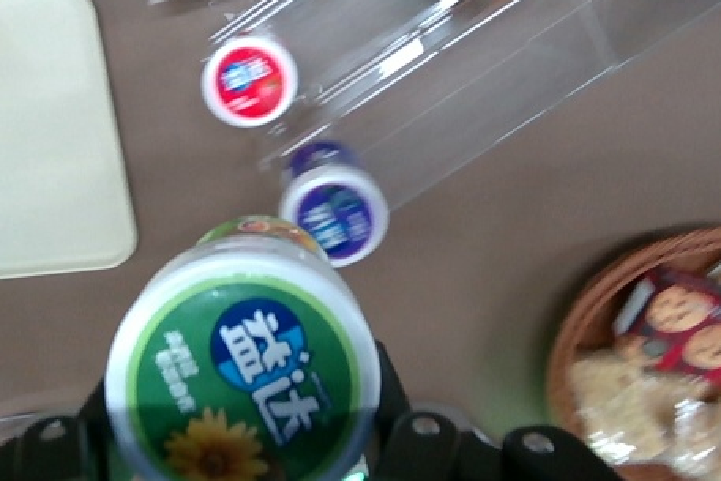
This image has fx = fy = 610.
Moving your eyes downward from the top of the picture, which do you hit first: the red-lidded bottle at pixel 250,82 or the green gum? the red-lidded bottle
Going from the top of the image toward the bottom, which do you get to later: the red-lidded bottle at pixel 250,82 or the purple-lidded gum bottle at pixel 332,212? the purple-lidded gum bottle
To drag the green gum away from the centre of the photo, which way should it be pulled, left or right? left
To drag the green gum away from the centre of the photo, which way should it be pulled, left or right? left
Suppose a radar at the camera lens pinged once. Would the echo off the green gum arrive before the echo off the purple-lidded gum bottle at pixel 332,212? yes
